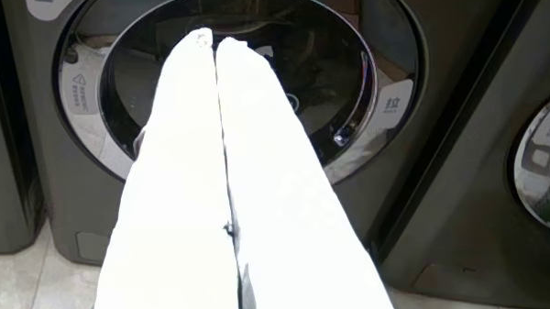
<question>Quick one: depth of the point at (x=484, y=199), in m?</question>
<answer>1.12 m</answer>
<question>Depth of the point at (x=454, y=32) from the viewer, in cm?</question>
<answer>85 cm</answer>
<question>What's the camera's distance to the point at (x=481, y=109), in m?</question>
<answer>0.98 m</answer>
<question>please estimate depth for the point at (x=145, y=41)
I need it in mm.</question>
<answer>819 mm</answer>
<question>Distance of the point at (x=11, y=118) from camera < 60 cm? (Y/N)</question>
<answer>N</answer>
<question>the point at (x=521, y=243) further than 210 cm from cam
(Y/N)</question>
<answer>N</answer>
